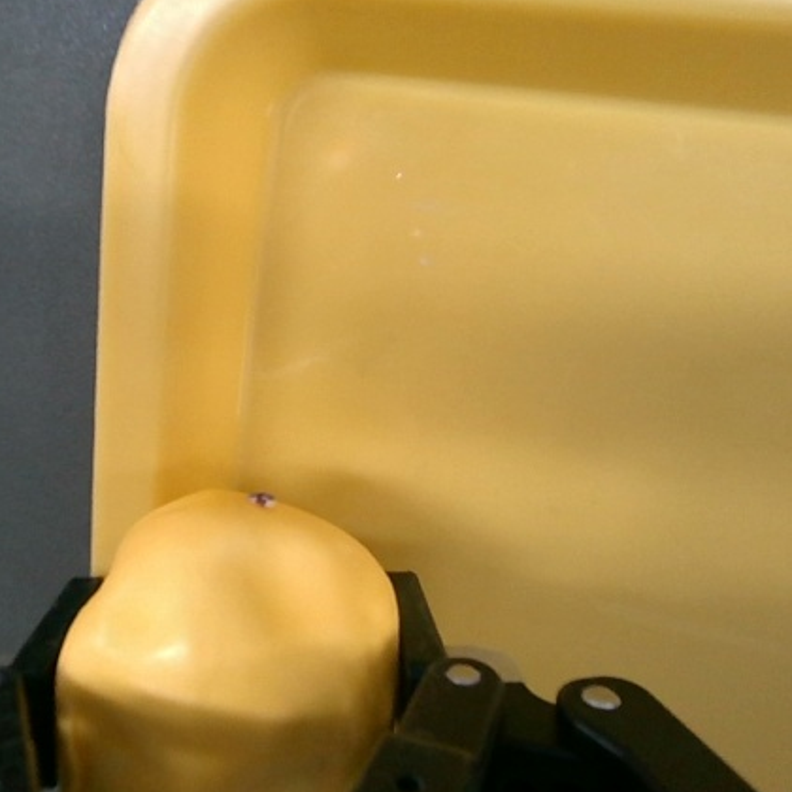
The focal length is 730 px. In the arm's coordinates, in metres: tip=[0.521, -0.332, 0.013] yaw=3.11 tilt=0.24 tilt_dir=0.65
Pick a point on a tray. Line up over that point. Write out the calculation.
Tray: pixel (496, 238)
Spot straight below the gripper: (261, 600)
Offset right in the image: about 0.051 m
Offset up in the image: about 0.089 m
Image right, in the arm's axes = (cos(yaw), sin(yaw)) = (cos(3.11), sin(3.11)) = (-1.000, 0.032)
Image up, in the arm's axes = (-sin(yaw), cos(yaw)) = (-0.032, -1.000)
Move = offset right * image right + offset up * image up = 0.051 * (-1.000, 0.032) + 0.089 * (-0.032, -1.000) = (-0.054, -0.087) m
Goal = tip + move = (0.521, -0.332) + (-0.054, -0.087) = (0.467, -0.419) m
Length of the move = sqrt((-0.054)^2 + (-0.087)^2) = 0.102 m
Lined up before moving (within 0.02 m)? 0.102 >= 0.02, so no
